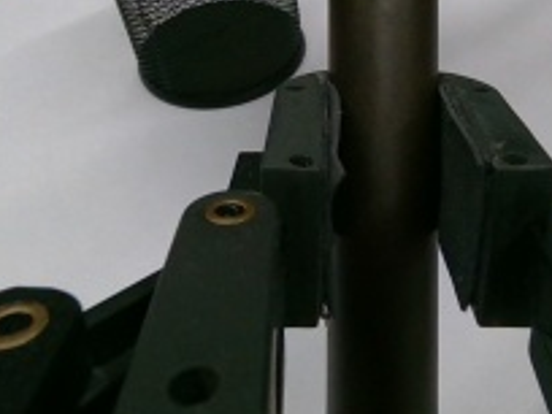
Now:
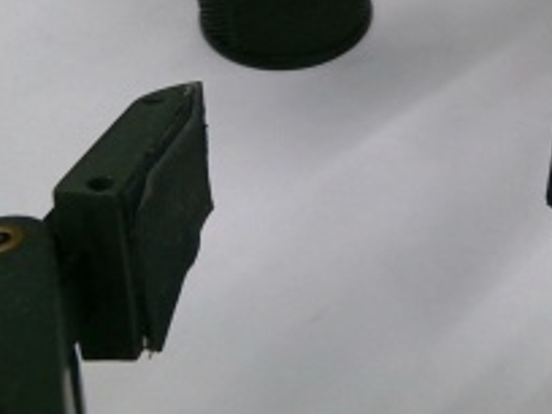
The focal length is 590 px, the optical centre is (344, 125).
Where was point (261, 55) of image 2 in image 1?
[195, 95]
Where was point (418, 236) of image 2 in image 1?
hidden
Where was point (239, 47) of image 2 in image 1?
[174, 89]
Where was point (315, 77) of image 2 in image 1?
[248, 111]
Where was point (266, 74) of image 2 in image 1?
[201, 113]
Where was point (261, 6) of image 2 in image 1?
[186, 48]
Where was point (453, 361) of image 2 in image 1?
hidden
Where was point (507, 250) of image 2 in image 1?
hidden
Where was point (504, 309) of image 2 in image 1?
hidden
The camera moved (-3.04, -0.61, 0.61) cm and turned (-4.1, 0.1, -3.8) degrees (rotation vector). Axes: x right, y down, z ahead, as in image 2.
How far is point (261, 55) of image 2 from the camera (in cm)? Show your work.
In image 1: (195, 95)
Lens distortion: small
Without the rotation = (195, 95) rotated by (4.1, -0.1, 3.8) degrees = (197, 43)
Disparity in x = 197 - 261 = -64 px
Pixels from centre = 197 - 344 = -147 px
Depth = (focal length × move right - pixels from centre × move ahead) / disparity = (590 × (-3.04) - (-147) × 0.61) / (-64) = (-1793.6 - (-89.67)) / (-64) = -1703.93 / (-64) = 26.6 cm
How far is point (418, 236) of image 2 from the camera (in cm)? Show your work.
In image 1: hidden, so can't triangulate
Depth ≈ 20.3 cm
